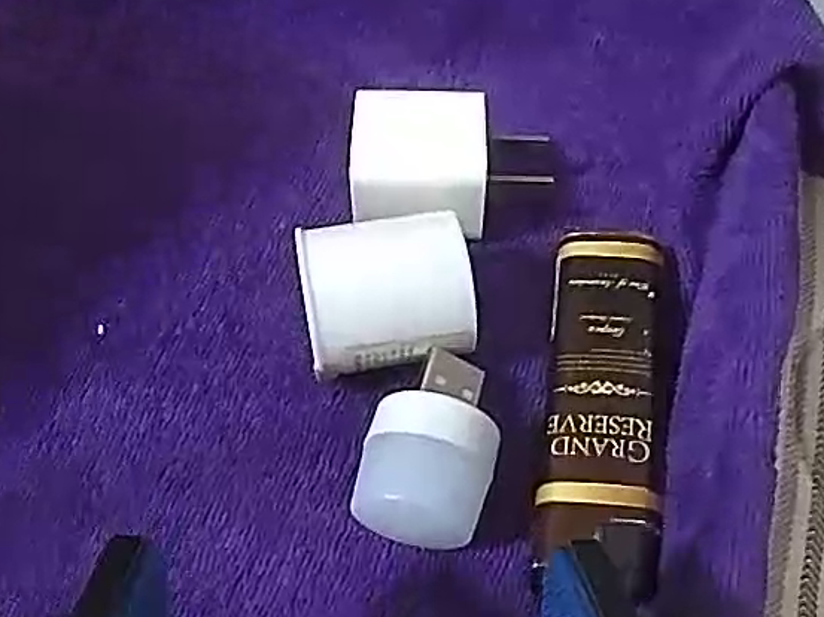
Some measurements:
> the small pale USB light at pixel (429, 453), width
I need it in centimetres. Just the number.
2.2
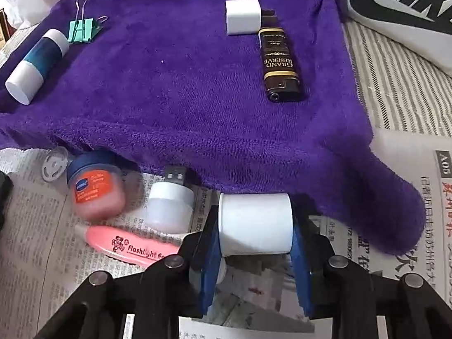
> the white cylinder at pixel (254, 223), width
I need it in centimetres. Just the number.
3.1
